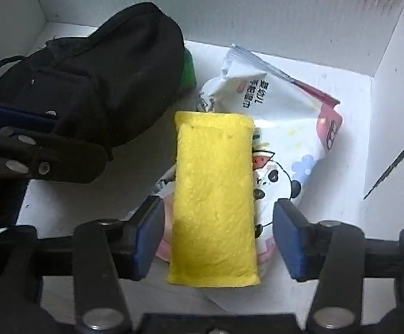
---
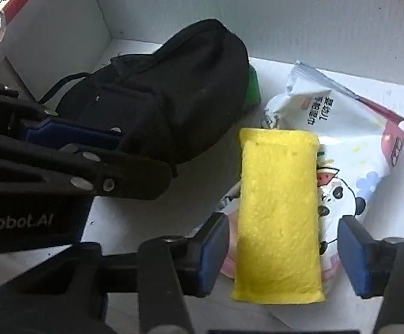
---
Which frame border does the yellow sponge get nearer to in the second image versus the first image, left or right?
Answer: right
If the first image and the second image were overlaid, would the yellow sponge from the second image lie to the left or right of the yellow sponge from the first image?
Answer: right
